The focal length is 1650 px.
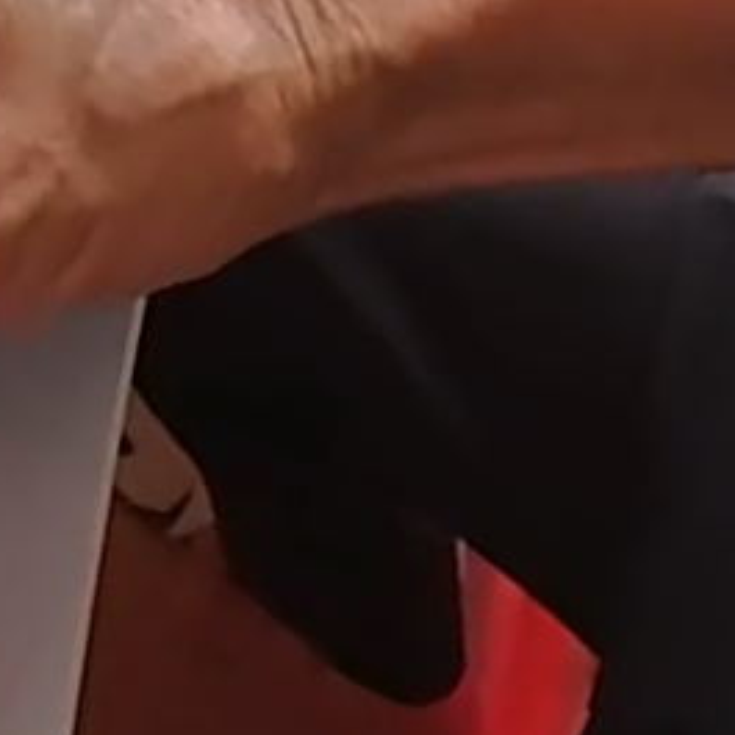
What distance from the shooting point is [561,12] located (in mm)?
245

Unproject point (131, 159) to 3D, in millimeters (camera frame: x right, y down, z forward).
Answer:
(-30, -26, 208)

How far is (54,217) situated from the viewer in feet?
0.669

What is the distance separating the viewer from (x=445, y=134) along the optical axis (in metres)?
0.249

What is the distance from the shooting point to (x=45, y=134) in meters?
0.203

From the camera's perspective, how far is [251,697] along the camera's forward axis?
0.978 m

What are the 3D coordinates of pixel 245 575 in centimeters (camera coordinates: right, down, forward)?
(-5.9, 9.9, 80.4)

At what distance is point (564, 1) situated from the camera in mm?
244

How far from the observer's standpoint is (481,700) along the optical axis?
33.27 inches

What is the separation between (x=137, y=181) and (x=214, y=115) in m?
0.014

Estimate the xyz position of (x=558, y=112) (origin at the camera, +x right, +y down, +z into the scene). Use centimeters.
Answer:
(3.0, -3.9, 25.5)

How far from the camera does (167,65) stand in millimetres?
210

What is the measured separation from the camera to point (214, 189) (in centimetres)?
21.9
